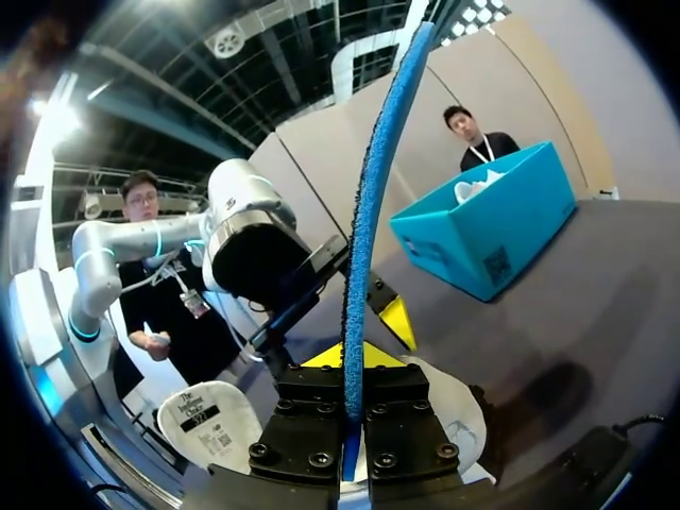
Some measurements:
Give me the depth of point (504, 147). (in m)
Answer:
1.172
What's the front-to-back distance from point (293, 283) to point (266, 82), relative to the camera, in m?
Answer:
3.221
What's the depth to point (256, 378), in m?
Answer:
0.499
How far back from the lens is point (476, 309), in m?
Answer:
0.279
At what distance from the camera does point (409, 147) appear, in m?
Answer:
1.602
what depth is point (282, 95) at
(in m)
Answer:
4.075
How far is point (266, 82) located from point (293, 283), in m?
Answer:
5.402
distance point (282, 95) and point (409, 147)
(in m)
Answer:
4.511
